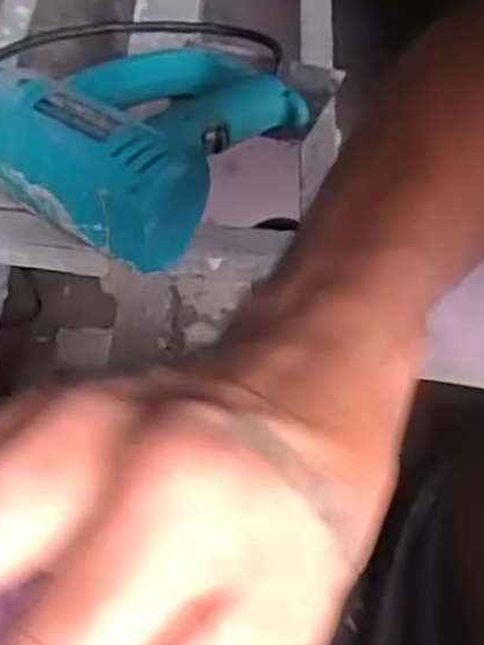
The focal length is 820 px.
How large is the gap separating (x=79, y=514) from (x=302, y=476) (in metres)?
0.05

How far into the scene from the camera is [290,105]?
0.57m

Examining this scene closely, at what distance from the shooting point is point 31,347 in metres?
0.88

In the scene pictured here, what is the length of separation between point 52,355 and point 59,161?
462 millimetres

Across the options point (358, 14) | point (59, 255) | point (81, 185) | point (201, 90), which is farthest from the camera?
point (358, 14)

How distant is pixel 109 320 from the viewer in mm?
894

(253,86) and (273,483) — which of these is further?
(253,86)

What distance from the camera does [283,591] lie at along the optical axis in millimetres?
174

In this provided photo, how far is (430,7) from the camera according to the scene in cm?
112.0

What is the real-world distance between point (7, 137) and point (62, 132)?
1.30 inches

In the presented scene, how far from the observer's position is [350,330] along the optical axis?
0.23m

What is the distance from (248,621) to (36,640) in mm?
46

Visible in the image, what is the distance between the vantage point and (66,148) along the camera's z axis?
1.534ft

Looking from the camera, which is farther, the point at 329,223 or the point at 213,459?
the point at 329,223

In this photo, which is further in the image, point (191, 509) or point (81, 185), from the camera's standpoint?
point (81, 185)

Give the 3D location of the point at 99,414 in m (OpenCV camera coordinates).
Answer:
(-0.030, 0.019, 0.168)

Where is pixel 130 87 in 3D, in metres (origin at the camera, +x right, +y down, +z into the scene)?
(-0.078, -0.164, 0.575)

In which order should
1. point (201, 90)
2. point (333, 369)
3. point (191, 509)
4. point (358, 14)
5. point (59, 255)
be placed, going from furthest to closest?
point (358, 14), point (201, 90), point (59, 255), point (333, 369), point (191, 509)

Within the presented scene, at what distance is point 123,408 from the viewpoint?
16.8 centimetres

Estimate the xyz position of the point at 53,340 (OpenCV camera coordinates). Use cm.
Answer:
(-20.6, 2.0, 88.4)

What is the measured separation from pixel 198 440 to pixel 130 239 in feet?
1.06

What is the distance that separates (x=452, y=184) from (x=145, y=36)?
42.1 cm

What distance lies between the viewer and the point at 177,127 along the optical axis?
0.51 meters
